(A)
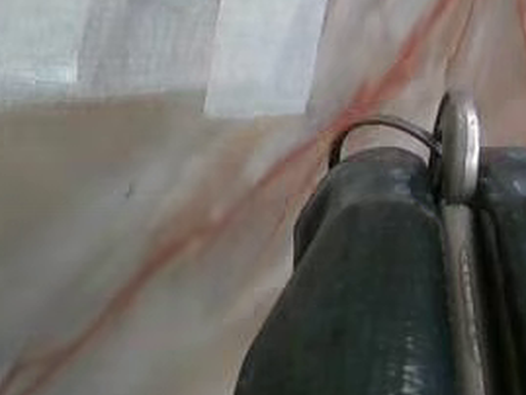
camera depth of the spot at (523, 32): 28.5 cm
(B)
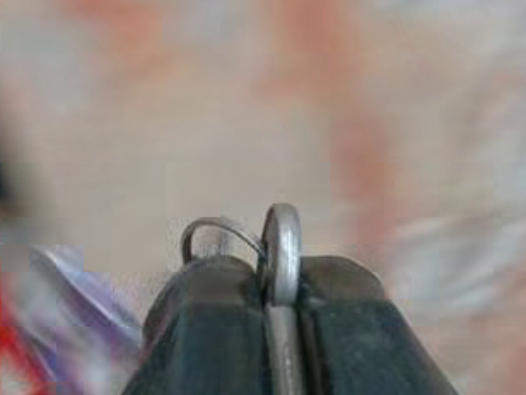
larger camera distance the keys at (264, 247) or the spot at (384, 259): the spot at (384, 259)
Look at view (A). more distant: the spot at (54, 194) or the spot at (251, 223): the spot at (251, 223)
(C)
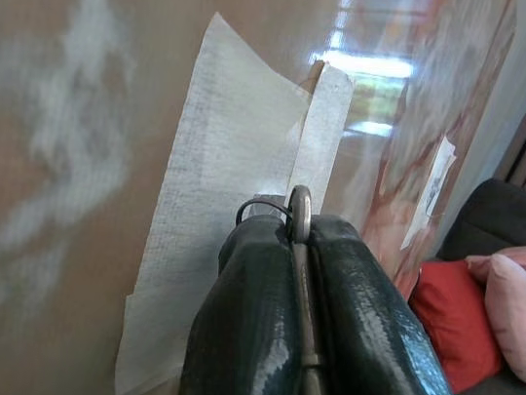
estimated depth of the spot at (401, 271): 41.3 cm
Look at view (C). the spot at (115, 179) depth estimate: 7.6 cm
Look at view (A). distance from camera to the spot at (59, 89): 12.7 cm
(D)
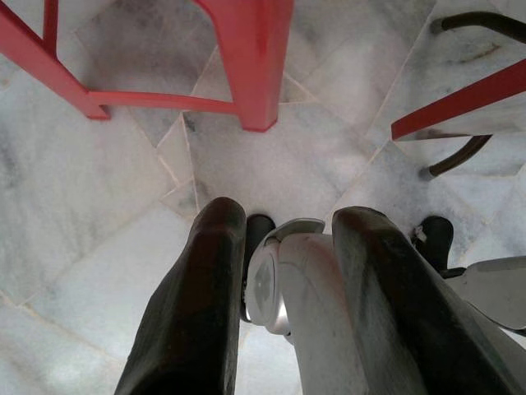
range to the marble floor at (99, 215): 60.7 cm
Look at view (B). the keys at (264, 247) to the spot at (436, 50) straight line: 23.9 cm
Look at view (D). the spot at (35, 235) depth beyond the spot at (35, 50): 25.2 cm
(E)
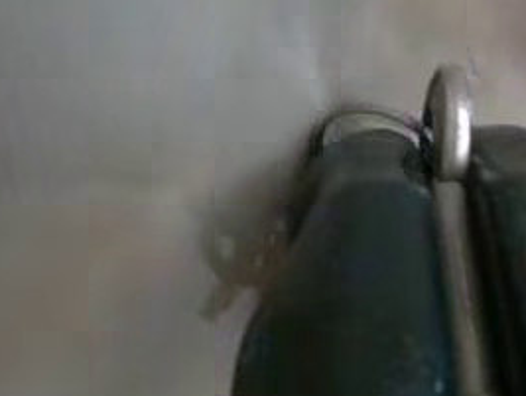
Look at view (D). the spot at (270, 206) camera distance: 62.9 cm
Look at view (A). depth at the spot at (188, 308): 19.1 cm
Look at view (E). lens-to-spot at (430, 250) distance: 6.4 cm
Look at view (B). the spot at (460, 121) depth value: 34.0 cm
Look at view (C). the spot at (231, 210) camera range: 11.0 cm
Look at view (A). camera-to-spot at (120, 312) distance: 17.1 cm
